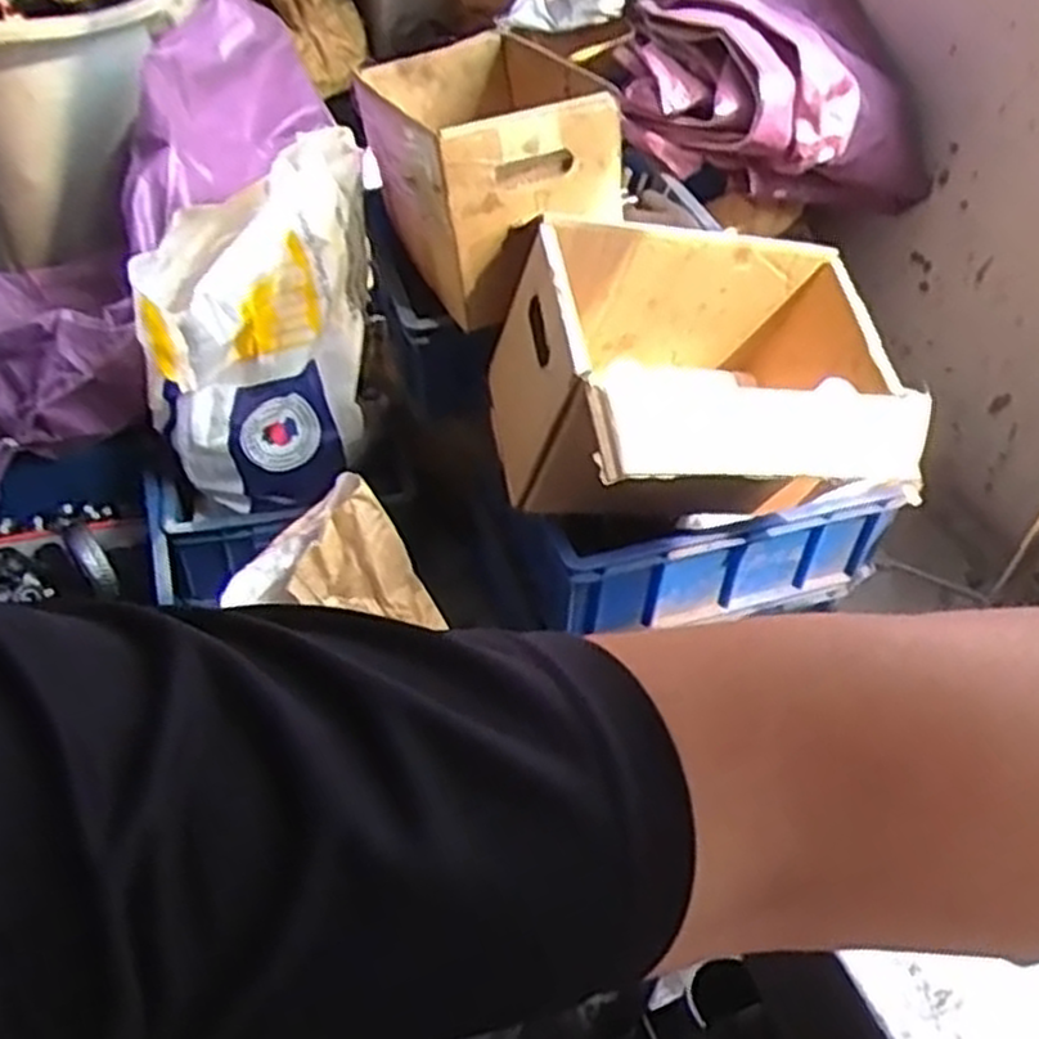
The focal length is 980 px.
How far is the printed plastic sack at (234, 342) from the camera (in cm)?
107.6
